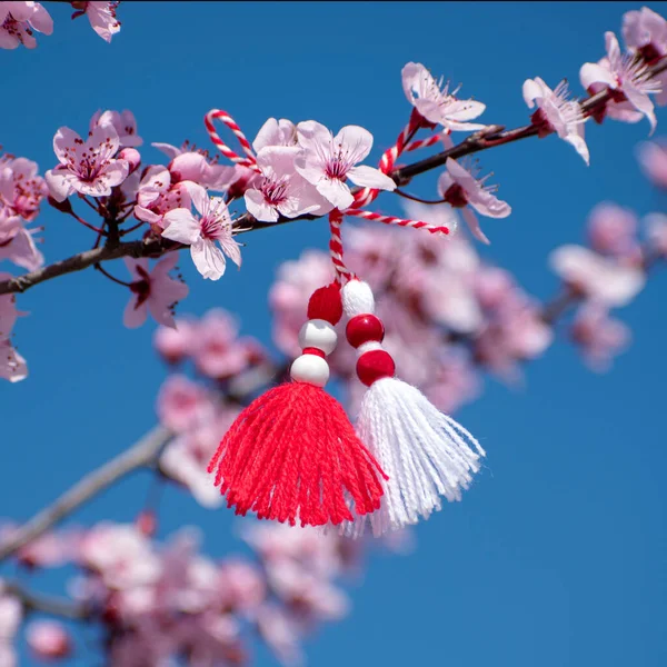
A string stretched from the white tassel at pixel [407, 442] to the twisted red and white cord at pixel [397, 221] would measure 53 mm.
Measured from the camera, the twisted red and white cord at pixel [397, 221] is 255 mm away.
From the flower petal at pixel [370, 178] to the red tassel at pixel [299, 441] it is 62 mm.
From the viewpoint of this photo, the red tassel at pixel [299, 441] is 238 mm away.
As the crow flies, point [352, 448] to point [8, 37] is 126 mm.
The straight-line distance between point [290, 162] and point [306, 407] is 56 mm.
